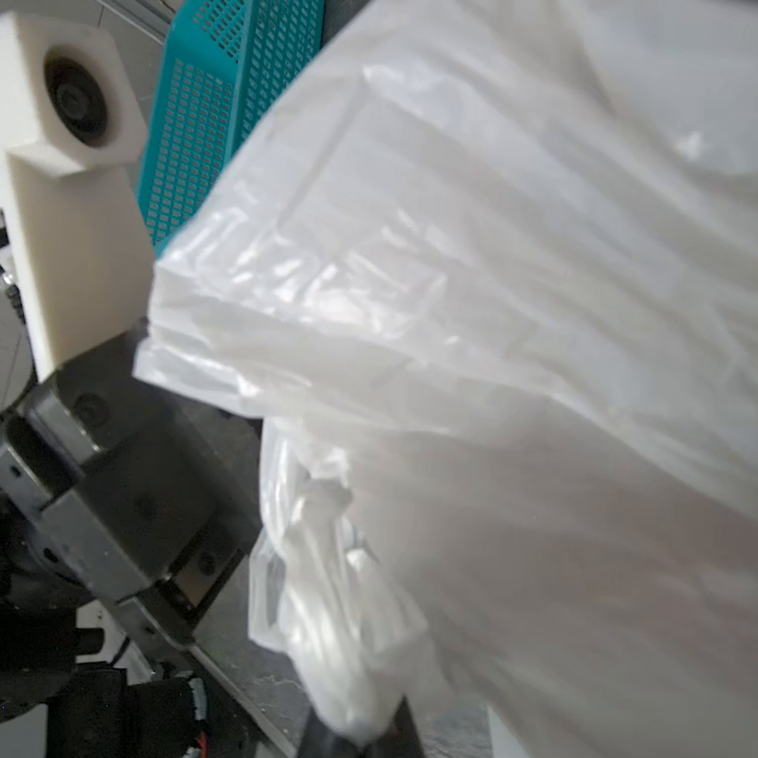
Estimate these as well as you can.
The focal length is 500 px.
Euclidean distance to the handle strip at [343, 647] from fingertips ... 1.0 inches
